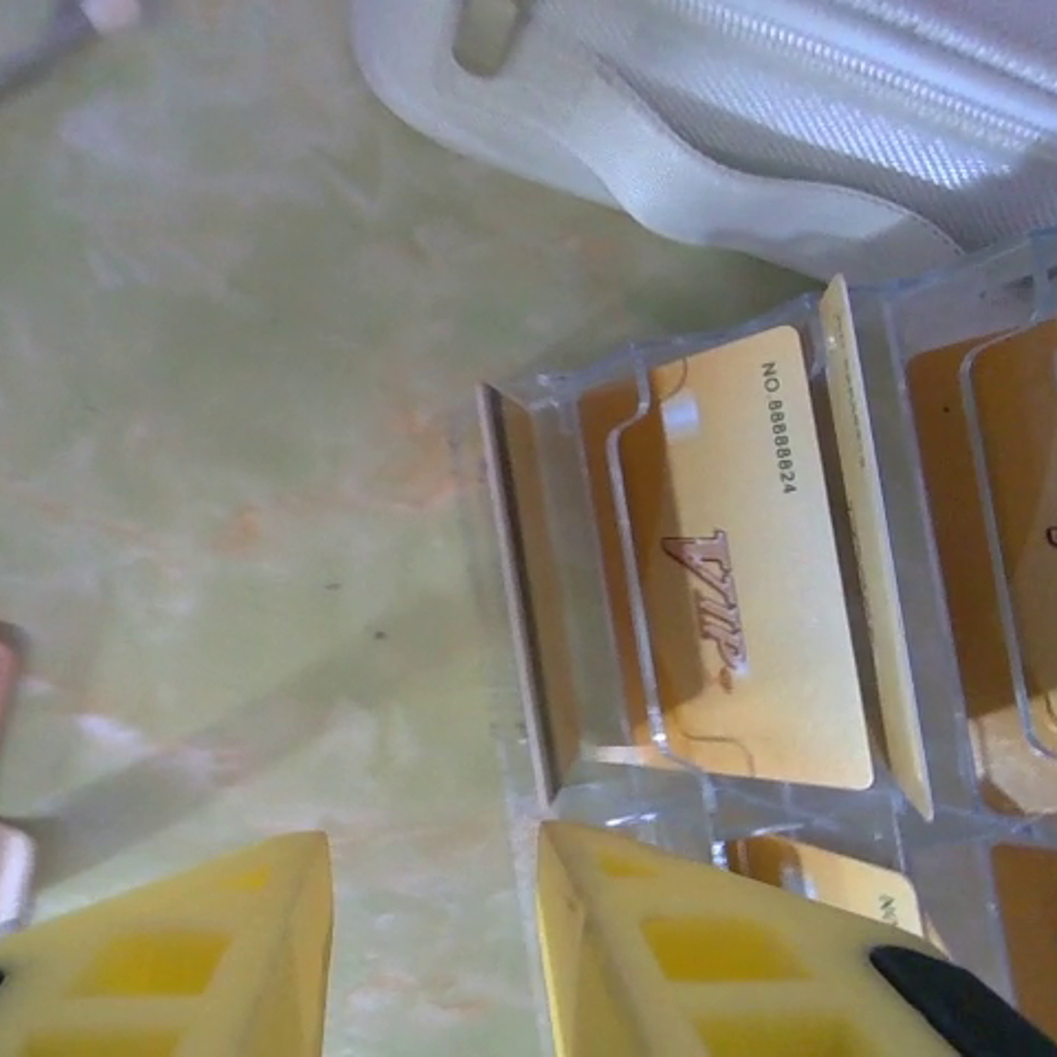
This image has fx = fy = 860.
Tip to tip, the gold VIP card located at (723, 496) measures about 8.5 cm.
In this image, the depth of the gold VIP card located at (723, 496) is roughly 17.0 cm.
